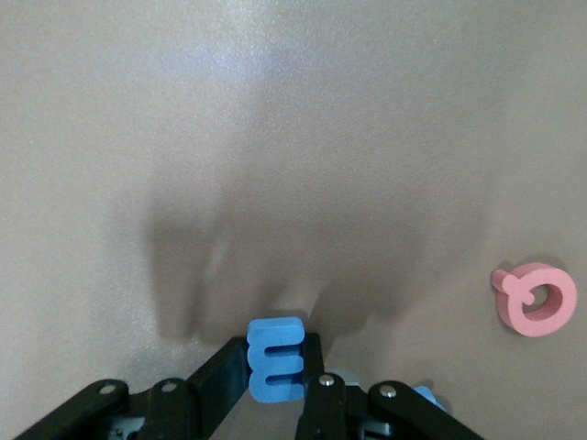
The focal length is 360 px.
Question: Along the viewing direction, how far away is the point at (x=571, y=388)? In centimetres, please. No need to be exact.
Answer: About 18 centimetres

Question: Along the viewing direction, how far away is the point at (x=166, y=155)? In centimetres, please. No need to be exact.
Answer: About 13 centimetres

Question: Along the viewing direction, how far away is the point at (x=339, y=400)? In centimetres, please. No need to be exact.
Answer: About 10 centimetres

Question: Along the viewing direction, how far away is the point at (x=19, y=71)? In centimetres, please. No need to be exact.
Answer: About 12 centimetres

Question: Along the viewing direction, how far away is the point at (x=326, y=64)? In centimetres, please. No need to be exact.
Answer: About 13 centimetres

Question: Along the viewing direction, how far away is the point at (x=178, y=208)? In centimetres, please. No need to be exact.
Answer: About 14 centimetres

